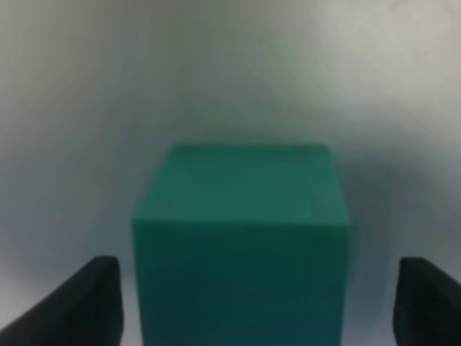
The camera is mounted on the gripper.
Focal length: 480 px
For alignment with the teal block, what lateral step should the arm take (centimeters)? To be in line with the teal block, the fingertips should slide 0.5 cm to the left.
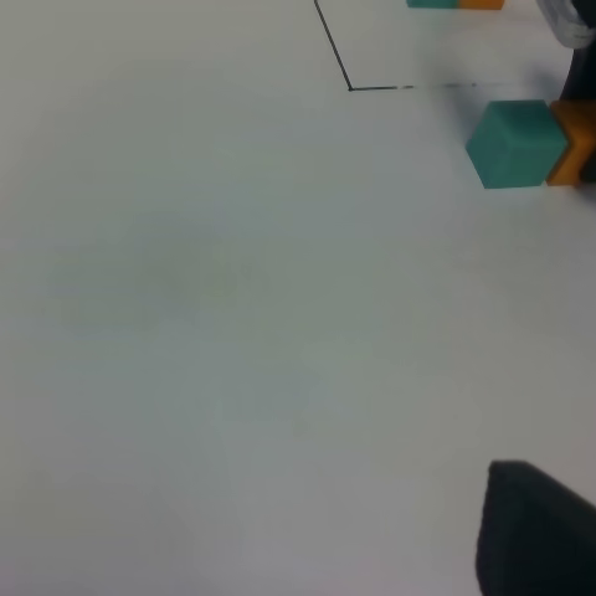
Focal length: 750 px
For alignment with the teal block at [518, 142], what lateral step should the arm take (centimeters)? To be in line with the teal block at [518, 142], the fingertips should slide 18.3 cm to the right.
